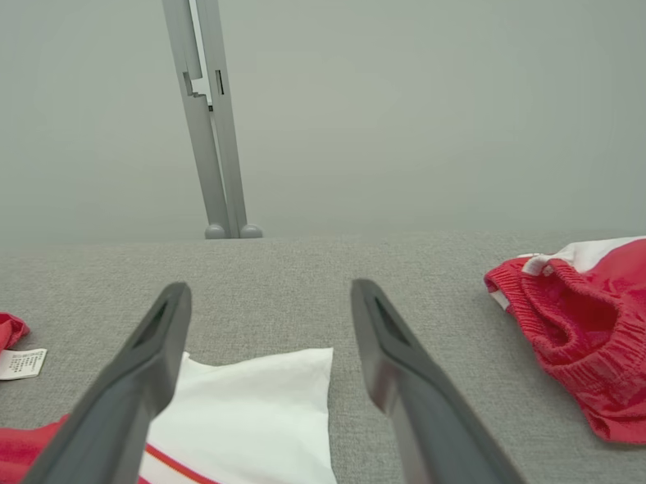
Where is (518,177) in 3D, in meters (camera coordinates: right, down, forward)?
(0.299, -0.097, 0.678)

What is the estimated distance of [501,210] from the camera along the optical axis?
70.5 centimetres

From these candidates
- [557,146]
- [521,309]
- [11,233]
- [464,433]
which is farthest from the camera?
[11,233]

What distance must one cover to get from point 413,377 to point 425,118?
607 millimetres

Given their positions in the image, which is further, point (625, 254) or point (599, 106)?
point (599, 106)

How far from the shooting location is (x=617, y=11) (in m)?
0.568

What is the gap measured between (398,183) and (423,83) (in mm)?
151

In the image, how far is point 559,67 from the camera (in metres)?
0.601

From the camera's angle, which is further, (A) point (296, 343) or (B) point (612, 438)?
(A) point (296, 343)

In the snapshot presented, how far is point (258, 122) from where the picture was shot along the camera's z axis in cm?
63.7

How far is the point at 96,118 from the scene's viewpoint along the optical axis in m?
0.638

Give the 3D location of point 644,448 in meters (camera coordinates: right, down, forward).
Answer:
(0.158, 0.102, 0.214)

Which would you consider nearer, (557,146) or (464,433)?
(464,433)

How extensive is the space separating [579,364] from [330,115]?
1.633 ft

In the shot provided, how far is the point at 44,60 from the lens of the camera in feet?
1.939

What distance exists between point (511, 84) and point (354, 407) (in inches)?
21.59

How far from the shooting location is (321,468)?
19.5 centimetres

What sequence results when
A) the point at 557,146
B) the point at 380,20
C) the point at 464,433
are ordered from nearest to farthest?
the point at 464,433 < the point at 380,20 < the point at 557,146

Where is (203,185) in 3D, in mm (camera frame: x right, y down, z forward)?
(-207, -99, 699)

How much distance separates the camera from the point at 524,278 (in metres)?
0.282

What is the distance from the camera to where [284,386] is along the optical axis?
0.223m

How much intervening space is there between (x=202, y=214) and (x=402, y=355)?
0.687 metres
